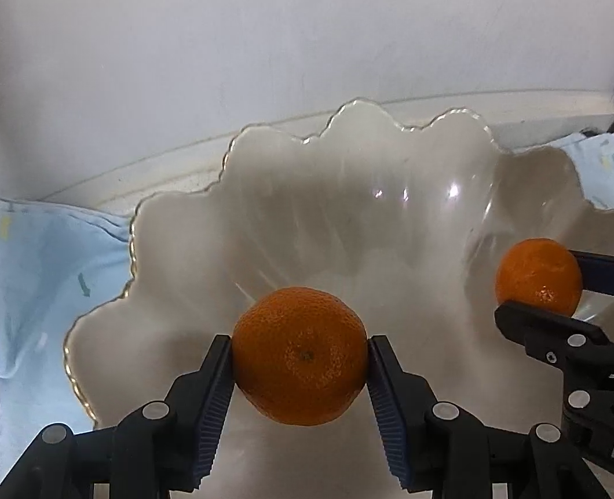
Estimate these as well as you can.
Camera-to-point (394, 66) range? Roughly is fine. 0.18 m
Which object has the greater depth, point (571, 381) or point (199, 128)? point (199, 128)
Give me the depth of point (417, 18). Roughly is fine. 0.16 m
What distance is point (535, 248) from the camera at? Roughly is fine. 0.13 m
